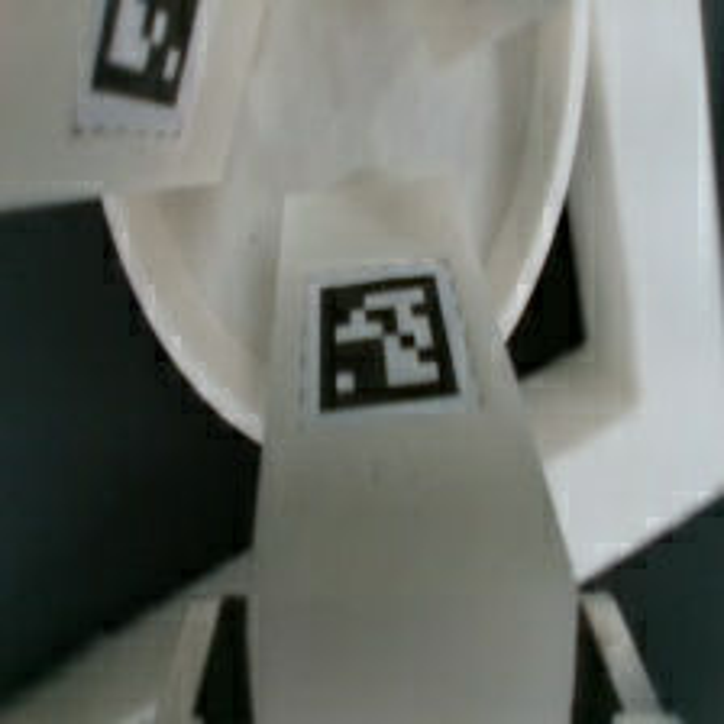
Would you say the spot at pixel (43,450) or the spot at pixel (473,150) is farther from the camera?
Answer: spot at pixel (43,450)
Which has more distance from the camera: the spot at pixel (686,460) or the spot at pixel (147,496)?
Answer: spot at pixel (147,496)
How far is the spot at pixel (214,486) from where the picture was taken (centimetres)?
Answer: 14.8
